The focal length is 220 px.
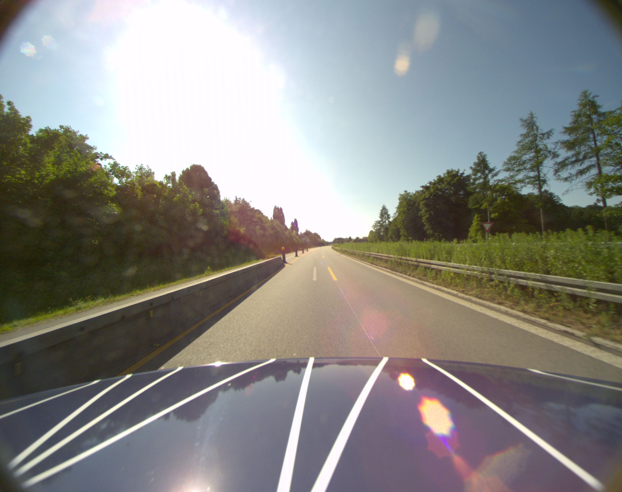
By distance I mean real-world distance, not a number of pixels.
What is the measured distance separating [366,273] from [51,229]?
591 inches

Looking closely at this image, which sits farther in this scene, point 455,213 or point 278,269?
point 455,213

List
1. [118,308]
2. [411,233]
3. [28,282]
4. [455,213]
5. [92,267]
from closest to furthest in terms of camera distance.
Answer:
[118,308] < [28,282] < [92,267] < [455,213] < [411,233]

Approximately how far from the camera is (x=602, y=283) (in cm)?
361

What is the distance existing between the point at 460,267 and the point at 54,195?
16.8m

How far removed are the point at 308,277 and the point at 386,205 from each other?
6399 centimetres

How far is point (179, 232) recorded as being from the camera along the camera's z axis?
1972cm

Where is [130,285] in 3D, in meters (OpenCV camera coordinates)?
(-9.42, 1.93, 11.32)

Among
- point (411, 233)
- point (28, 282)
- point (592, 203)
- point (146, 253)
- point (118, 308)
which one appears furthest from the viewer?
point (411, 233)

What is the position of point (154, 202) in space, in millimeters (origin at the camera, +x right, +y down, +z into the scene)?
(-12897, -3720, 17858)

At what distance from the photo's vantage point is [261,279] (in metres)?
10.8

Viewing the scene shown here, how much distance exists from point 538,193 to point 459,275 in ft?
71.4

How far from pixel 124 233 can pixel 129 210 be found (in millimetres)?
2360

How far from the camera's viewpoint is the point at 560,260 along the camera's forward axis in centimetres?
459

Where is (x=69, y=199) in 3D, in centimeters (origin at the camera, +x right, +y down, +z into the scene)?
(-1173, -237, 1057)

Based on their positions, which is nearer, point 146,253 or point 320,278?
point 320,278

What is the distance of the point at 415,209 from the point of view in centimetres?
4341

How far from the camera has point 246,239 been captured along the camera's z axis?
34429mm

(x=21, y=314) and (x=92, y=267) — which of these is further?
(x=92, y=267)

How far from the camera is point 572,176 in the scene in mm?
17262

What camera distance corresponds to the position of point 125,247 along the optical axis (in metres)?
13.4

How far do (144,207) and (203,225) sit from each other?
6.44m

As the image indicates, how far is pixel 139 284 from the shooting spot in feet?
38.9
